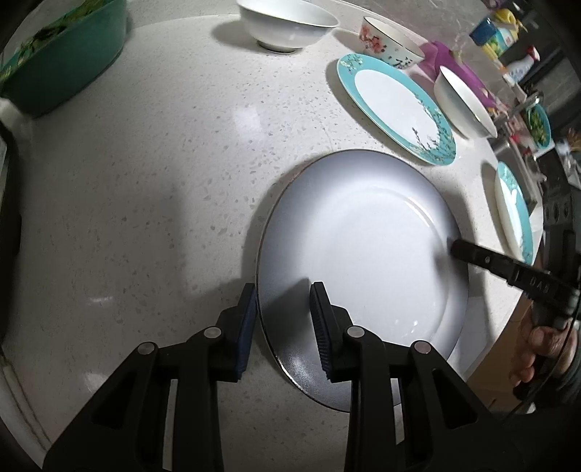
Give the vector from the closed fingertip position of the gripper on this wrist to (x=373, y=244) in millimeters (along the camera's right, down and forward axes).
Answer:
(56, -29, 7)

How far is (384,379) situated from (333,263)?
0.260ft

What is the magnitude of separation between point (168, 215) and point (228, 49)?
0.704ft

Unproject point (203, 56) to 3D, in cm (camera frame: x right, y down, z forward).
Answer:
(-9.3, -19.8, 17.3)

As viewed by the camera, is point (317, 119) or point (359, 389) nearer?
point (359, 389)

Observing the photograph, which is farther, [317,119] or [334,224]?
[317,119]

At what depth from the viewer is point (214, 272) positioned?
12.7 cm

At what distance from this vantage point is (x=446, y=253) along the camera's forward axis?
0.161m

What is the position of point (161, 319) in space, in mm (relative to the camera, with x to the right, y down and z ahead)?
(-76, 50, 111)

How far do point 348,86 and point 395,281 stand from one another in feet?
0.672

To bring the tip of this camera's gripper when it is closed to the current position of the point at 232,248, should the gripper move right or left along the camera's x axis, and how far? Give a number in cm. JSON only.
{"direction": "left", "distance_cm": 3.4}

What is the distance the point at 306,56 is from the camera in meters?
0.219

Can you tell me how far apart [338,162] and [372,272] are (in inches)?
2.95

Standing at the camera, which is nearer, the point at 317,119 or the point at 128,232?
the point at 128,232

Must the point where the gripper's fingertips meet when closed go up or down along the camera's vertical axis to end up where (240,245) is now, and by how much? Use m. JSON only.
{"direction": "up", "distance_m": 0.029}

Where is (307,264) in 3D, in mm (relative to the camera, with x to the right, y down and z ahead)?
(11, 15, 120)

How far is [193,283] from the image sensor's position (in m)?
0.122

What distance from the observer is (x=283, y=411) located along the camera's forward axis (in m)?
0.115

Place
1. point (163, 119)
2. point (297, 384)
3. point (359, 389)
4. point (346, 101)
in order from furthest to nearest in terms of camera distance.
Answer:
point (346, 101), point (163, 119), point (297, 384), point (359, 389)

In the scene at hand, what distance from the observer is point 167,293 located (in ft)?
0.381

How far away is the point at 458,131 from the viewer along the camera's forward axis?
0.994ft

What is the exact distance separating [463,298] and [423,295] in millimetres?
65

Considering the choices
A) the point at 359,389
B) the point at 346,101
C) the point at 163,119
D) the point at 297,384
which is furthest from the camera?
the point at 346,101

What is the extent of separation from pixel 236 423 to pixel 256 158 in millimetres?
186

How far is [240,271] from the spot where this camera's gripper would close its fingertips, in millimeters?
31

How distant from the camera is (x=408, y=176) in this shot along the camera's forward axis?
15.6 cm

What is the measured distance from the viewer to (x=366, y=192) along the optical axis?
0.143m
